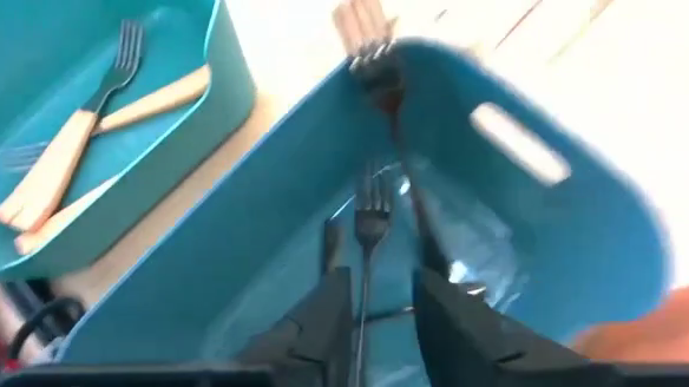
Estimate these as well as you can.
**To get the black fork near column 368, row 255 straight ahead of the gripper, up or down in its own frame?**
down

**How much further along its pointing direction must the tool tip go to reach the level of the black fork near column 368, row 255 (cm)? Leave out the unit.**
16.8

